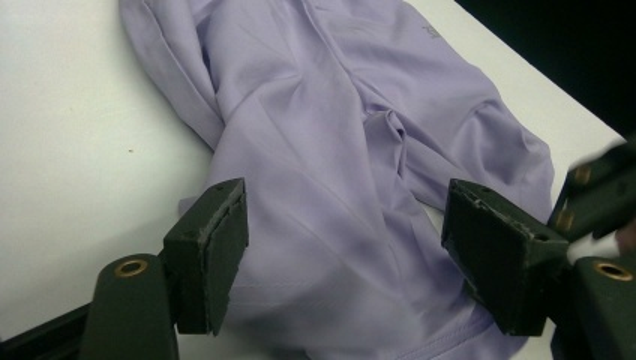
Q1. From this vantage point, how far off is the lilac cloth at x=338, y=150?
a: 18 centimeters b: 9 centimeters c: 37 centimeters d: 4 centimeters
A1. a: 18 centimeters

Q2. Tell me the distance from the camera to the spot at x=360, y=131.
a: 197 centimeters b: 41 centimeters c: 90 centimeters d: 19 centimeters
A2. d: 19 centimeters

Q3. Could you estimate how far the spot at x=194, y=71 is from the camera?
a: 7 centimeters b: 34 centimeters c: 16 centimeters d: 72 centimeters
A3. c: 16 centimeters

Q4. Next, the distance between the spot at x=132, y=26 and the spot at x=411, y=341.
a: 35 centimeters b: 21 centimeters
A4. b: 21 centimeters

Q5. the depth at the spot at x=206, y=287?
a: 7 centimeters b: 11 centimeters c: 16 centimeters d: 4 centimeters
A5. a: 7 centimeters

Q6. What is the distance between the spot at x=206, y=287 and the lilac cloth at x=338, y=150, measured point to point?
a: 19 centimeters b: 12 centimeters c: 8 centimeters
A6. b: 12 centimeters

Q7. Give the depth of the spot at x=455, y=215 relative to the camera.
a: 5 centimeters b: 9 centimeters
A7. b: 9 centimeters

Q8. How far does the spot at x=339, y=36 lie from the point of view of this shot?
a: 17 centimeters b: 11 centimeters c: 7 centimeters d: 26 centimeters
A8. d: 26 centimeters

